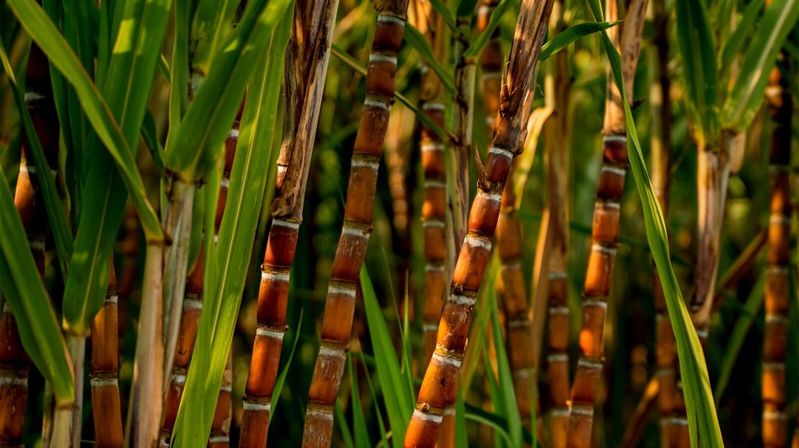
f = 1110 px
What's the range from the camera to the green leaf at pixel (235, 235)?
The range from the camera to the green leaf at pixel (235, 235) is 112.3 cm.
